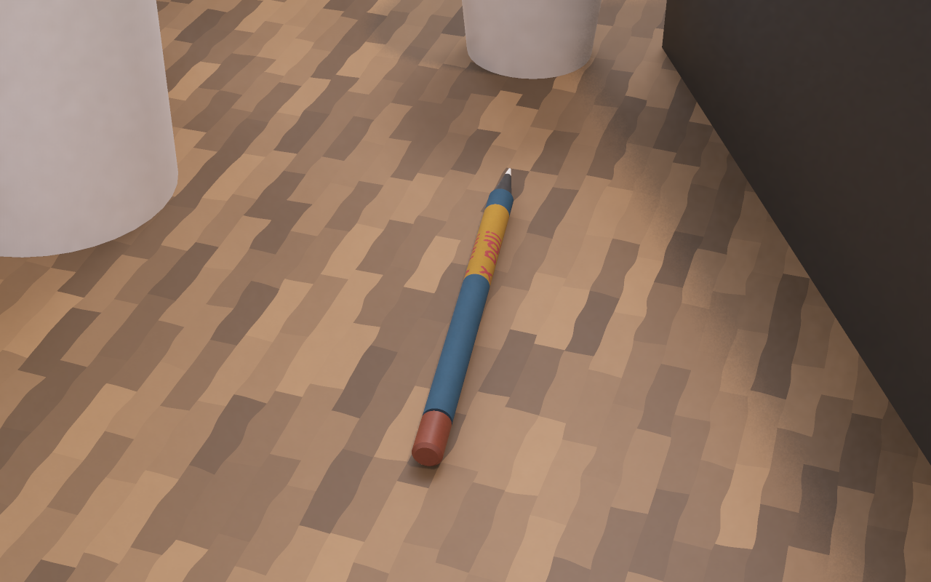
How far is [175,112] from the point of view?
0.523 metres

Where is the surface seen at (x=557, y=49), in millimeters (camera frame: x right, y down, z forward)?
(35, -92, 539)

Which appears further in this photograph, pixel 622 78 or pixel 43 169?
pixel 622 78

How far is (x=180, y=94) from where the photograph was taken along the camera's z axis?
533mm

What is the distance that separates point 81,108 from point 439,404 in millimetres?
145

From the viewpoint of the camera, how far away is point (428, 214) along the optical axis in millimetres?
469

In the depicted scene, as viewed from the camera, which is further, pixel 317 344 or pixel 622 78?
pixel 622 78

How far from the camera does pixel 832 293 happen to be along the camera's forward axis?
1.400 feet

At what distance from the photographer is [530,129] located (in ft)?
1.691

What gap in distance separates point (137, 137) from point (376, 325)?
3.94 inches

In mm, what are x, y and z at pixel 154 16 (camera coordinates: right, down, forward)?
(-97, -86, 445)

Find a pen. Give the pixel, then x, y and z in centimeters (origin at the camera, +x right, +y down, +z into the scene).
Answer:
(463,329), at (-0.1, 1.1, 40.6)

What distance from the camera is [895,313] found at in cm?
38.6

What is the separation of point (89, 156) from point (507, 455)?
0.163 metres

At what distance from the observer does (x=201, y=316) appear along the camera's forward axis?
423 millimetres

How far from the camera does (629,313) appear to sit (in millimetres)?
427

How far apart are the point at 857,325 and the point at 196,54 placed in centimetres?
28.4

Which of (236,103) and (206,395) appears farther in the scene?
(236,103)
